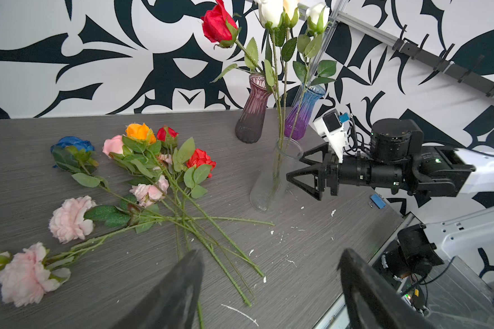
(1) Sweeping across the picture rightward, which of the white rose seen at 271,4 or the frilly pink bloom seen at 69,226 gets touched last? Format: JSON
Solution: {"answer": "the white rose"}
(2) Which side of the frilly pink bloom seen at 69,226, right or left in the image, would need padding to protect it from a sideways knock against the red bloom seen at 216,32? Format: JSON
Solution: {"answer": "right"}
